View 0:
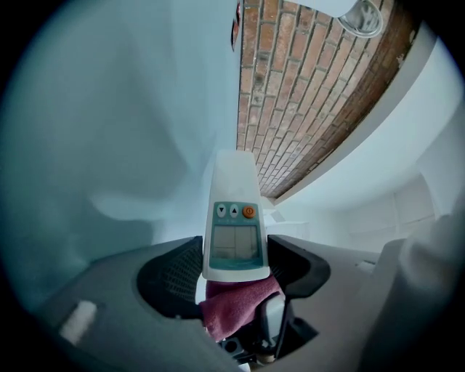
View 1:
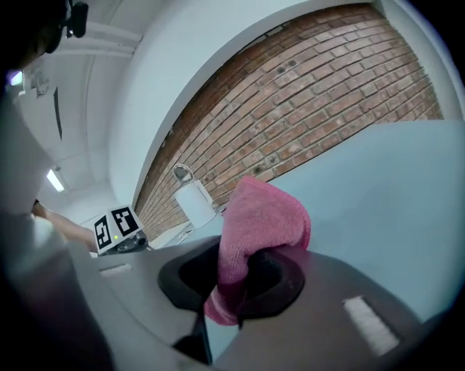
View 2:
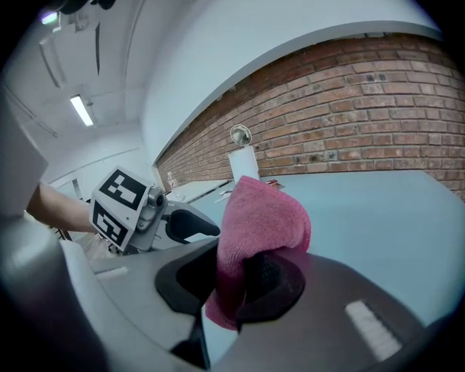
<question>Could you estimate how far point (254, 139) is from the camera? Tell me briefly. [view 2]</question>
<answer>Approximately 702 mm.</answer>
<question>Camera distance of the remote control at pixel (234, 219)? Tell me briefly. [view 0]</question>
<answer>Depth: 94 mm.</answer>
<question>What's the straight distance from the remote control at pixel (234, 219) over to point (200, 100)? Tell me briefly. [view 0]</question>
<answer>Around 131 mm.</answer>
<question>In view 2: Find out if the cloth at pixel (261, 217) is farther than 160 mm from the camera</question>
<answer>No</answer>
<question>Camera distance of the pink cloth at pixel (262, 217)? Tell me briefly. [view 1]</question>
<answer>Roughly 87 mm from the viewpoint.</answer>
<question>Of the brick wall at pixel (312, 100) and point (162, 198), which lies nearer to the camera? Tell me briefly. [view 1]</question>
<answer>Going with the brick wall at pixel (312, 100).</answer>
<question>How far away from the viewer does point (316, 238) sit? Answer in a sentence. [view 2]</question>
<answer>The depth is 189 mm.</answer>
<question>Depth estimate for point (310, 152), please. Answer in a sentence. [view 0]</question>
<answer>The camera is 666 mm from point (310, 152).</answer>
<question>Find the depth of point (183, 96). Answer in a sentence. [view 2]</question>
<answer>Its depth is about 817 mm.</answer>
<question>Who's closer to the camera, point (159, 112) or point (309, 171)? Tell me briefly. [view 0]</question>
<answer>Should be point (159, 112).</answer>
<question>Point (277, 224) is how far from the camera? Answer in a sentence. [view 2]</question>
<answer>That's 82 mm.</answer>
